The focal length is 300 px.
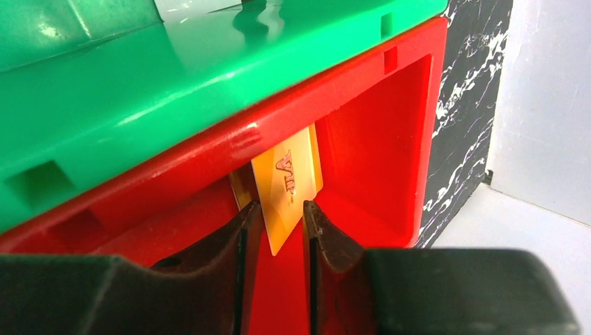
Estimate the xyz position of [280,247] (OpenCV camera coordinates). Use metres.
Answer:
(-0.009, 0.042, 0.167)

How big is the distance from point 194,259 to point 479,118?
42.7cm

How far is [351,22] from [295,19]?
0.017m

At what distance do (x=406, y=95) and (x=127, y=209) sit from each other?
105mm

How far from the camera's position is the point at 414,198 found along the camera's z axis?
14.7cm

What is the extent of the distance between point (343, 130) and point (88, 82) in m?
0.117

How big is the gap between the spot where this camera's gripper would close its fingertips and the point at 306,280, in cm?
4.2

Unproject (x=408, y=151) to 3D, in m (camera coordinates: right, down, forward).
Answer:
(0.050, -0.008, 0.133)

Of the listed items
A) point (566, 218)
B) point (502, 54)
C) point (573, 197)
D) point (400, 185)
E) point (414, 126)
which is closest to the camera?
point (414, 126)

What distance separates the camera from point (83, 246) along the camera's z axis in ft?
0.176

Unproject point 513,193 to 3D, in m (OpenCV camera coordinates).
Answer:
(0.386, 0.041, 0.531)

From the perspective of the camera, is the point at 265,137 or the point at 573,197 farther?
the point at 573,197

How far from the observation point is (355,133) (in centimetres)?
15.3

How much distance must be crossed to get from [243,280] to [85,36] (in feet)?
0.318

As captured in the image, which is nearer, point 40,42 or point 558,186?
point 40,42

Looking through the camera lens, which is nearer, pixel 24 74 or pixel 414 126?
pixel 24 74

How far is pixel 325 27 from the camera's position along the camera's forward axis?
0.073 meters

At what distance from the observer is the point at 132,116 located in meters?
0.051

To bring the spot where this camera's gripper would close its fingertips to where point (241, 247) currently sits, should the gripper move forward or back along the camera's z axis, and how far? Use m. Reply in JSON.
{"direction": "back", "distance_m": 0.055}

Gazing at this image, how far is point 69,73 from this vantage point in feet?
0.250

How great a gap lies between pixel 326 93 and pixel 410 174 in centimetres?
7.8

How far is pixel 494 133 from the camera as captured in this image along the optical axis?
48.5cm

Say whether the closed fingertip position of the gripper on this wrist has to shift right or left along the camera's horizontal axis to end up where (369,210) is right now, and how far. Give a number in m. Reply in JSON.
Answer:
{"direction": "right", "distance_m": 0.051}

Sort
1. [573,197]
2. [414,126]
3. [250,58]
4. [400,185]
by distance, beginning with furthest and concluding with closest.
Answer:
[573,197] > [400,185] > [414,126] > [250,58]

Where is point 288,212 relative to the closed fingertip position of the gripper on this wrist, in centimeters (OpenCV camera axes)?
(0.4, 0.5, 1.7)

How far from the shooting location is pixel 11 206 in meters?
0.045

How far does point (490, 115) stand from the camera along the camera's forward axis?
0.415 meters
